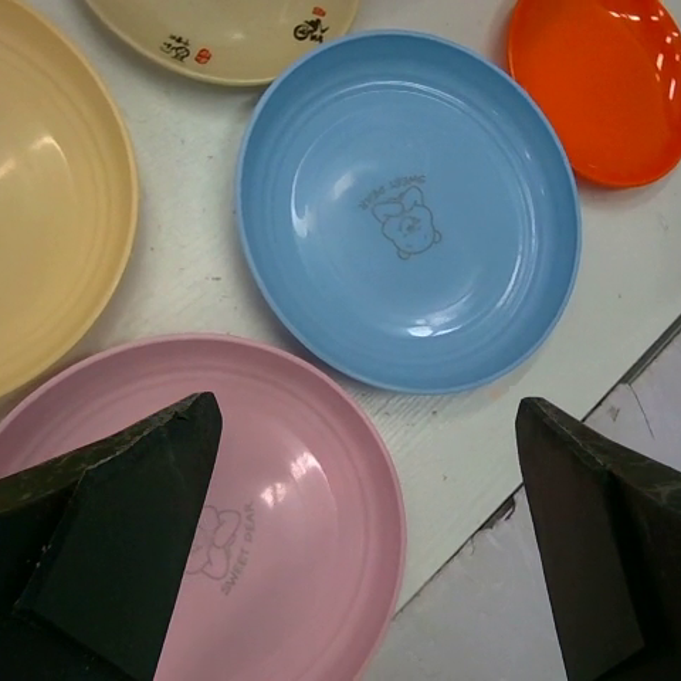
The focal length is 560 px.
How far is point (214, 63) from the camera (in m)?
0.288
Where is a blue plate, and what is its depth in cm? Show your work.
Pixel: (410, 227)
Opposite edges: (409, 33), (409, 390)
Size in pixels = 390 − 33 = 357 px
Actual size ≈ 19.7 cm
Depth = focal length × actual size ÷ size in pixels = 560 × 19.7 ÷ 357 = 30.9 cm
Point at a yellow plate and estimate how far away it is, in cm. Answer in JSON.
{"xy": [37, 156], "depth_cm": 25.9}
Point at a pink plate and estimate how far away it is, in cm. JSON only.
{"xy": [290, 588], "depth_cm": 28.2}
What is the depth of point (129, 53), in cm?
28.0
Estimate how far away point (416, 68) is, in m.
0.319
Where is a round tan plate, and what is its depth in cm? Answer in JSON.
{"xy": [214, 41], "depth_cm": 29.2}
